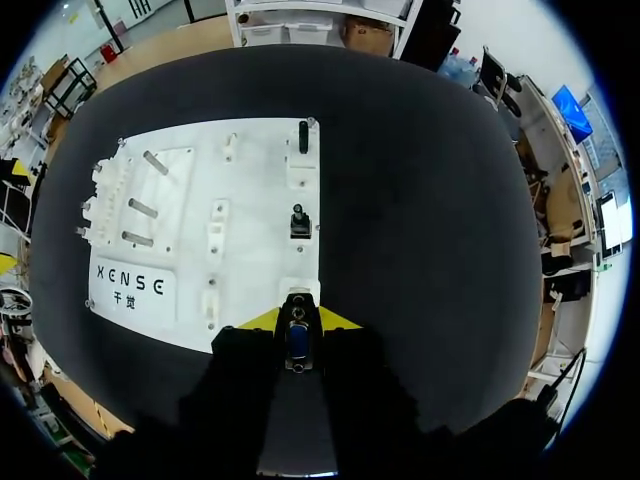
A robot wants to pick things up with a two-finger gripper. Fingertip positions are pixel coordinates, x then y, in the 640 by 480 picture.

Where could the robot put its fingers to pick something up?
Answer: [[220, 144], [246, 148]]

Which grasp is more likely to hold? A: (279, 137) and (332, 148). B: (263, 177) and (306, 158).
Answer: A

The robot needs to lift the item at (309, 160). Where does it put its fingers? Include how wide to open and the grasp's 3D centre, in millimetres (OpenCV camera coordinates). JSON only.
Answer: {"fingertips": [[280, 149], [327, 151]], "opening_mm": 44, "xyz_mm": [-4, -78, 186]}

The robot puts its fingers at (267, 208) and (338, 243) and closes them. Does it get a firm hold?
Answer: Yes

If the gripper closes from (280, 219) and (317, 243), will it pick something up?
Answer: Yes

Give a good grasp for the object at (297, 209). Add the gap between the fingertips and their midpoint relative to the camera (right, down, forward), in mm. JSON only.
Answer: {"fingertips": [[278, 226], [322, 227]], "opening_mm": 38, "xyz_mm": [-7, -6, 183]}

